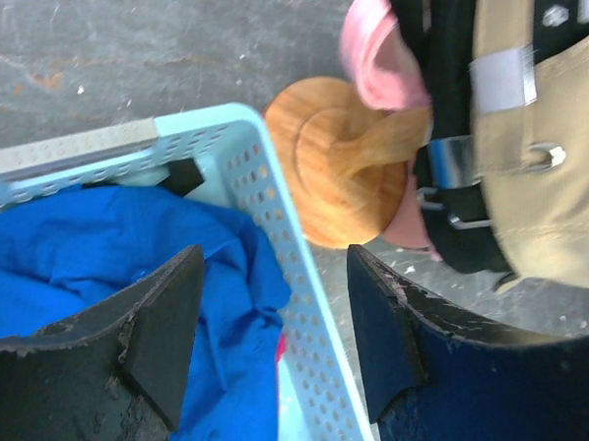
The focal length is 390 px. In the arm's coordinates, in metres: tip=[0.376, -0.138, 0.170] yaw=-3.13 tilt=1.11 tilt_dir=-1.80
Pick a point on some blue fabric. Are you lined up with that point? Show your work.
Blue fabric: pixel (44, 259)
Going straight down, the gripper lands at: (186, 263)
Gap right in the picture ≈ -0.090 m
Gap up in the picture ≈ 0.001 m
Picture right, in the arm's axes = (cos(yaw), sin(yaw)) = (cos(-3.13), sin(-3.13)) = (-1.000, -0.012)
Picture up, in the arm's axes = (-sin(yaw), cos(yaw)) = (0.012, -1.000)
Move = gap right × picture right + gap up × picture up = -0.090 × (-1.000, -0.012) + 0.001 × (0.012, -1.000) = (0.090, 0.000) m
Goal = tip + move = (0.376, -0.138) + (0.090, 0.000) = (0.466, -0.138) m
Distance to move = √(0.090² + 0.000²) = 0.090 m
Lined up (within 0.02 m)? 0.090 ≥ 0.02, so no
